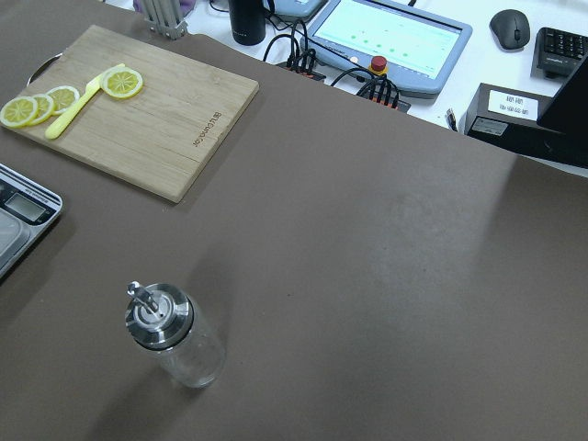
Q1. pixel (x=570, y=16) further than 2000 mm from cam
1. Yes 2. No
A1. 2

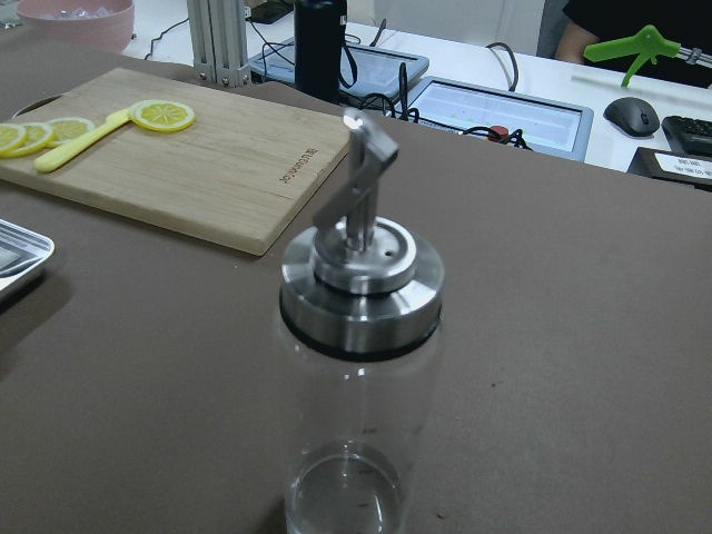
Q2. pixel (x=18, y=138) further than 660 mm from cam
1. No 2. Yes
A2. 1

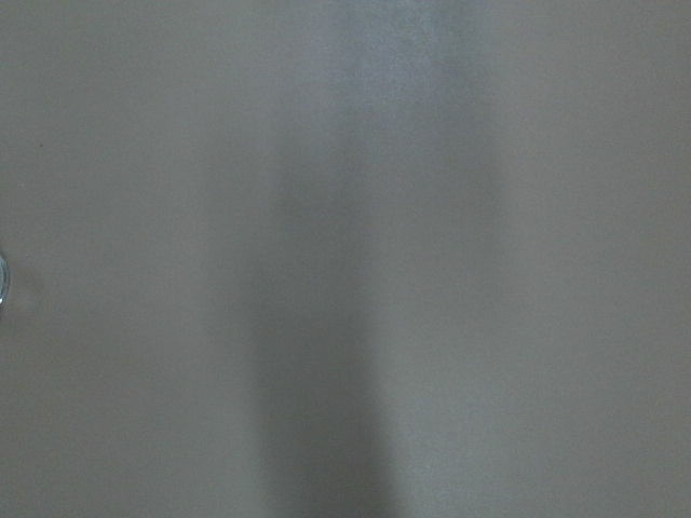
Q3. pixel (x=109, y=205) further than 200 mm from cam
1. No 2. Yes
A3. 2

